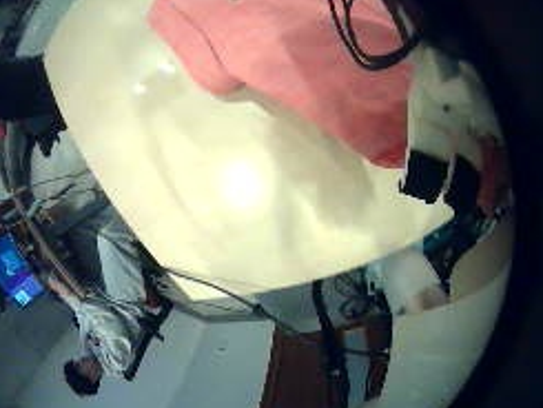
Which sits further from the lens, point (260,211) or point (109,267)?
point (109,267)
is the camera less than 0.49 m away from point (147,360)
no
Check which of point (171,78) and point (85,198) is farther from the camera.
point (85,198)
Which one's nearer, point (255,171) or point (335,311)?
point (255,171)
